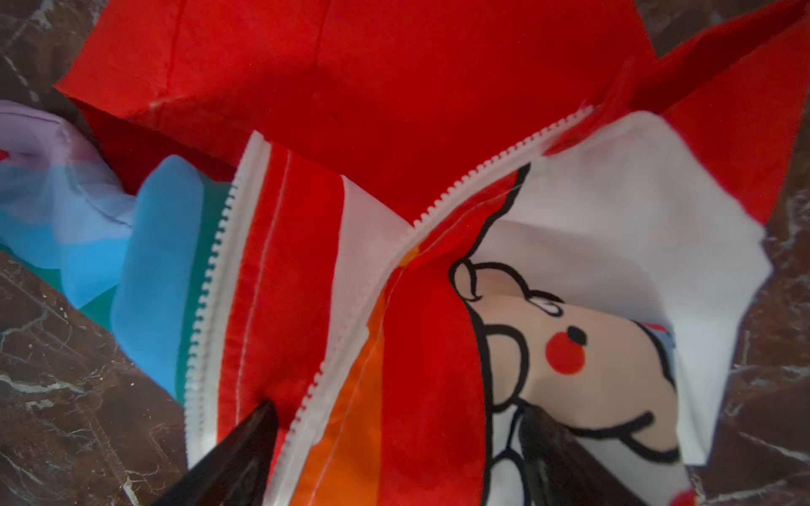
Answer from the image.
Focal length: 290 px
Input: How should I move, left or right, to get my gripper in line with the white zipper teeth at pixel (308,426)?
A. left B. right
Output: A. left
